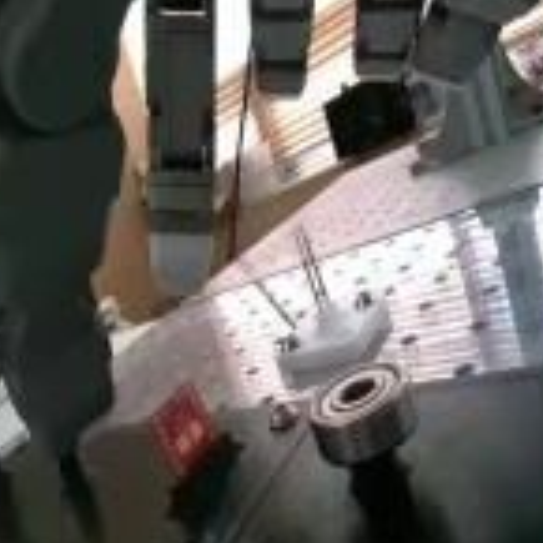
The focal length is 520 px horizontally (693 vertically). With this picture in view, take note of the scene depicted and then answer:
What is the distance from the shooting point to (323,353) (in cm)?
20.5

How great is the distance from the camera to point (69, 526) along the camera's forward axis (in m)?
0.17

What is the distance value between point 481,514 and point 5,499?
0.20 m

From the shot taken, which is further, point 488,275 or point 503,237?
point 503,237

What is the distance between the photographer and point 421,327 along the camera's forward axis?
19.8cm

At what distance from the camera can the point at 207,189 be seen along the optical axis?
5.80 inches

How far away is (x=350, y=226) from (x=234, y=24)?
10.211 ft

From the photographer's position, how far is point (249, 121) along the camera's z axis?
3.25m

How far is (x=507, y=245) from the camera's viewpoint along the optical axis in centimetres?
23.2

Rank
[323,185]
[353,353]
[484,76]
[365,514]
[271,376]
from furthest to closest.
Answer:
1. [323,185]
2. [484,76]
3. [271,376]
4. [353,353]
5. [365,514]

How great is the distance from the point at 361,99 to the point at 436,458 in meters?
2.50

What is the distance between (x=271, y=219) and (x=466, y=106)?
8.744 feet

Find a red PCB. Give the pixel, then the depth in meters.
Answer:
(185, 432), 0.153 meters

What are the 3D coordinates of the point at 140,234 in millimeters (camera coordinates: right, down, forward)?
(-907, -195, 3511)

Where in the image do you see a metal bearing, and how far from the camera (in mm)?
(365,413), 110 mm

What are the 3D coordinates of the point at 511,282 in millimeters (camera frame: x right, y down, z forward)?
(90, 3, 198)

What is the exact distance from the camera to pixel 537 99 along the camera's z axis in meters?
0.45

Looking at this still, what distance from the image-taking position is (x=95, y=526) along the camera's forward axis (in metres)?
0.16

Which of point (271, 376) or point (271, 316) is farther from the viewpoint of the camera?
point (271, 316)
